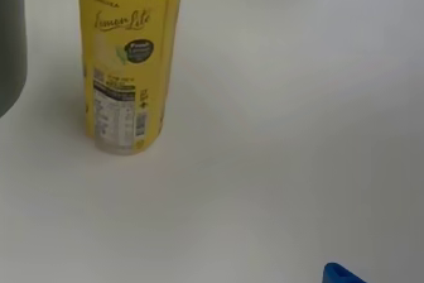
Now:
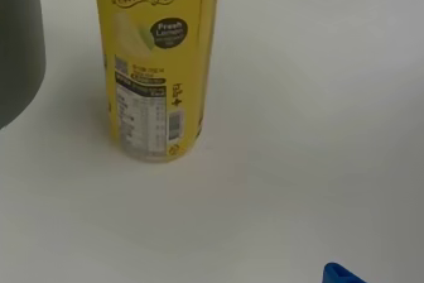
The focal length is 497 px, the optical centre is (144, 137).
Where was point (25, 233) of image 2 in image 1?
[15, 213]
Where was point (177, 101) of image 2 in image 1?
[143, 104]
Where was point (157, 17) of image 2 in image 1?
[130, 38]
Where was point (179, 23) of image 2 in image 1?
[147, 43]
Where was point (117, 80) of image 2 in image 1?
[95, 86]
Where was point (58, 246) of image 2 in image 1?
[43, 224]
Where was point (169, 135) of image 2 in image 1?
[136, 132]
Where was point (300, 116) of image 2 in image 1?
[244, 118]
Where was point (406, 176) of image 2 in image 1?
[328, 167]
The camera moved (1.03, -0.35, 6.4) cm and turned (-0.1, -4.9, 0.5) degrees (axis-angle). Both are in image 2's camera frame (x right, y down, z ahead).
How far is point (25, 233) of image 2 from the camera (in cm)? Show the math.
Match in image 1: (15, 213)
Lens distortion: small
Without the rotation = (15, 213) rotated by (0.1, 4.9, -0.5) degrees = (60, 212)
Disparity in x = 60 - 25 = 35 px
Pixels from centre = 60 - 144 = -84 px
Depth = (focal length * move right - pixels from centre * move ahead) / disparity = (497 * 1.03 - (-84) * 6.4) / 35 = (511.91 - (-537.6)) / 35 = 1049.51 / 35 = 30.0 cm
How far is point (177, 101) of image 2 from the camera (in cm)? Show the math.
Match in image 1: (143, 104)
Lens distortion: small
Without the rotation = (143, 104) rotated by (0.1, 4.9, -0.5) degrees = (185, 103)
Disparity in x = 185 - 177 = 8 px, too small to triangulate
Depth: about 28.4 cm
